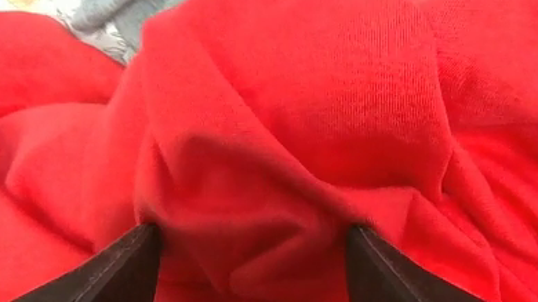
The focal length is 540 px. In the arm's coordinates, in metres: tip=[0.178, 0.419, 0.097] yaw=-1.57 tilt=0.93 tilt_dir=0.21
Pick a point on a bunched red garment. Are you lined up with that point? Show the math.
Bunched red garment: pixel (283, 79)
Spot straight below the gripper: (250, 237)
Offset right in the image: about 0.012 m
Offset up in the image: about 0.040 m
Image right, in the arm's axes = (cos(yaw), sin(yaw)) = (cos(-1.57), sin(-1.57)) = (0.001, -1.000)
Image up, in the arm's axes = (-sin(yaw), cos(yaw)) = (1.000, 0.001)
Move = offset right * image right + offset up * image up = 0.012 * (0.001, -1.000) + 0.040 * (1.000, 0.001) = (0.040, -0.012) m
New position = tip + move = (0.178, 0.419) + (0.040, -0.012) = (0.218, 0.407) m
Distance to move = sqrt(0.040^2 + (-0.012)^2) = 0.042 m
Lined up (within 0.02 m)? 0.042 >= 0.02, so no
